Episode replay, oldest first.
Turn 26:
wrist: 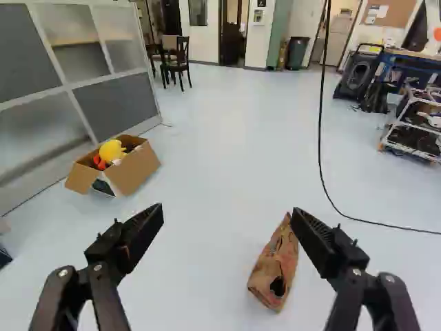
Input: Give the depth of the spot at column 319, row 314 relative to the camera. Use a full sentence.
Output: The z-distance from the camera to the spot at column 319, row 314 is 0.77 meters.
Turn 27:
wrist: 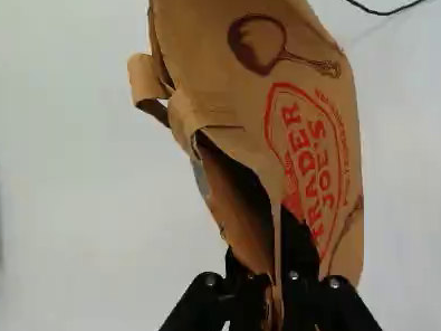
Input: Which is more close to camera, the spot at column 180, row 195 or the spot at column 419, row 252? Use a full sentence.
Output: In the depth comparison of the spot at column 180, row 195 and the spot at column 419, row 252, the closer one is the spot at column 419, row 252.
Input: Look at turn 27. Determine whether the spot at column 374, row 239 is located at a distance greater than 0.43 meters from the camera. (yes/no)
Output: Yes.
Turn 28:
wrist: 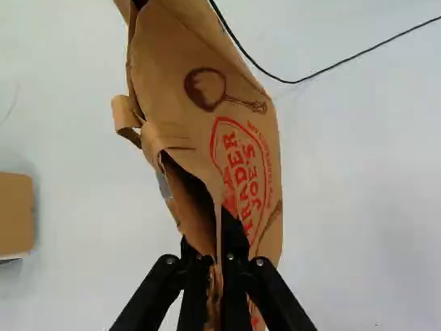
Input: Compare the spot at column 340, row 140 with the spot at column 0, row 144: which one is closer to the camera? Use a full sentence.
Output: Weighing the spot at column 340, row 140 against the spot at column 0, row 144 for camera distance, the nearer is the spot at column 340, row 140.
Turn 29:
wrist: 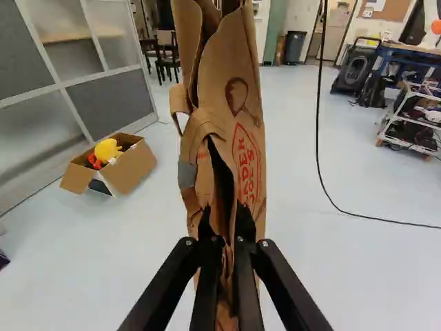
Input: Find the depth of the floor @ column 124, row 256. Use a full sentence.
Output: The floor @ column 124, row 256 sits 0.95 meters from the camera.
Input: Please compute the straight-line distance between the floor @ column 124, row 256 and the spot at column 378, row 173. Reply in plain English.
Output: Straight-line distance, the floor @ column 124, row 256 to the spot at column 378, row 173: 2.21 meters.
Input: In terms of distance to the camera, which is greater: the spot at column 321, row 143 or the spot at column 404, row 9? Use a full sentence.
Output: Of the pair the spot at column 321, row 143 and the spot at column 404, row 9, the one farther out is the spot at column 404, row 9.
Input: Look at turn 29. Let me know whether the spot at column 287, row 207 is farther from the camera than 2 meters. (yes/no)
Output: No.
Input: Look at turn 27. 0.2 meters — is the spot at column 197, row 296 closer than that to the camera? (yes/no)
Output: Yes.
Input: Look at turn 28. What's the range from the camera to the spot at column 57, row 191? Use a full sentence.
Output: The spot at column 57, row 191 has a depth from the camera of 1.07 meters.
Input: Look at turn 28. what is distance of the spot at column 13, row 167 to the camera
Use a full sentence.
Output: The camera depth at the spot at column 13, row 167 is 1.17 meters.
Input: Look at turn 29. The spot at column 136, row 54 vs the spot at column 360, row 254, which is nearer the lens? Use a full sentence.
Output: Between the spot at column 360, row 254 and the spot at column 136, row 54, the nearer to the camera turns out to be the spot at column 360, row 254.
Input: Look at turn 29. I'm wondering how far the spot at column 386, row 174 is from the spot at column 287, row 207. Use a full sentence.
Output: Between the spot at column 287, row 207 and the spot at column 386, row 174, the distance is 1.15 meters.
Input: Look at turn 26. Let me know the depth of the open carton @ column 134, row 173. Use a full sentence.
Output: The distance from the camera to the open carton @ column 134, row 173 is 1.27 meters.
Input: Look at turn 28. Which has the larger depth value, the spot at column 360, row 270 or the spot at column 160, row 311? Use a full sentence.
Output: Between the spot at column 160, row 311 and the spot at column 360, row 270, the one that lies farther from the camera is the spot at column 360, row 270.
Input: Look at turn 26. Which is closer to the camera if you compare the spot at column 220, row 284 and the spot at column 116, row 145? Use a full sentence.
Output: Of the spot at column 220, row 284 and the spot at column 116, row 145, the lower depth value goes to the spot at column 220, row 284.
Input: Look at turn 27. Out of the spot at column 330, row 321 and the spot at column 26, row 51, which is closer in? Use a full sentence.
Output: Between the spot at column 330, row 321 and the spot at column 26, row 51, the lens is nearest to the spot at column 330, row 321.
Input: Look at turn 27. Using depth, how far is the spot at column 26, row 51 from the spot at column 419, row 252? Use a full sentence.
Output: Measured point to point, the spot at column 26, row 51 and the spot at column 419, row 252 are 1.69 meters apart.
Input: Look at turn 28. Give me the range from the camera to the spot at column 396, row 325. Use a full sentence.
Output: The spot at column 396, row 325 appears at a camera distance of 0.67 meters.
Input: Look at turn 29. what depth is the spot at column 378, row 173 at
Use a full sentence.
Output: From where the picture was taken, the spot at column 378, row 173 is about 1.58 meters away.
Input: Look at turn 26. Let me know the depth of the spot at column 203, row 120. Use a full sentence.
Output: Relative to the camera, the spot at column 203, row 120 sits at a depth of 2.44 meters.
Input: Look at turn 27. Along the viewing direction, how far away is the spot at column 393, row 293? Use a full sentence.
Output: From where the picture was taken, the spot at column 393, row 293 is about 0.66 meters away.
